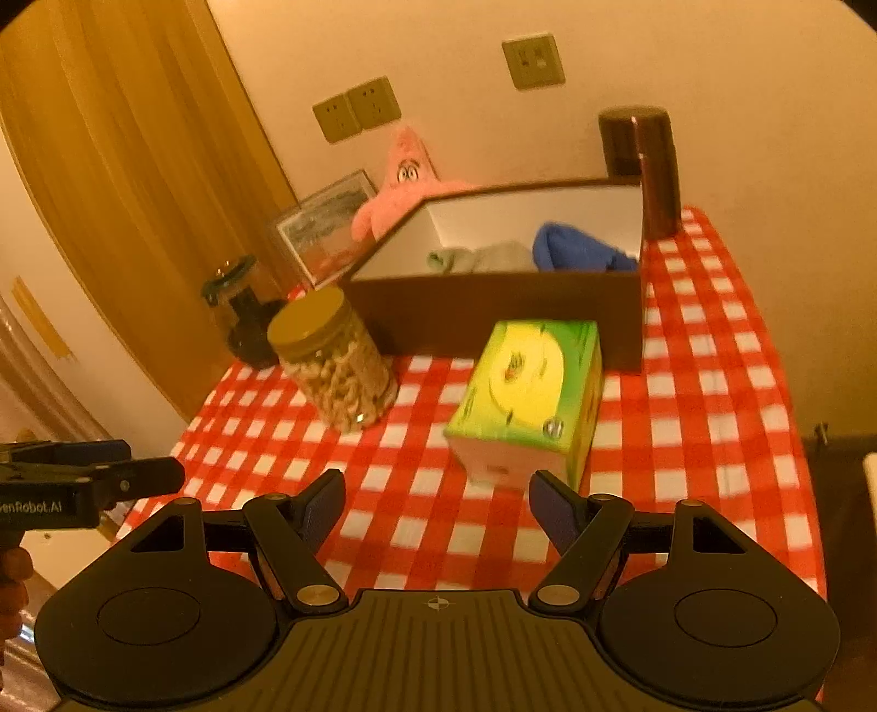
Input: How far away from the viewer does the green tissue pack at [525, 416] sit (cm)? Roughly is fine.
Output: About 29 cm from the camera.
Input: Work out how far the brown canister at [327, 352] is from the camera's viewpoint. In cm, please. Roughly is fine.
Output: Estimated at 40 cm.
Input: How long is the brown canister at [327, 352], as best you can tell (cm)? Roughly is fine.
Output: 16 cm or so.
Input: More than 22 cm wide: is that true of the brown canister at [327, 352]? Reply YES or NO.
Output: NO
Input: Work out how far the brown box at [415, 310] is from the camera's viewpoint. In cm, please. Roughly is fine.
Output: It's about 45 cm away.
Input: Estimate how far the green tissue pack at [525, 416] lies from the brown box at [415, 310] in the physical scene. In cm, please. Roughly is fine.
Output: Around 21 cm, point to point.
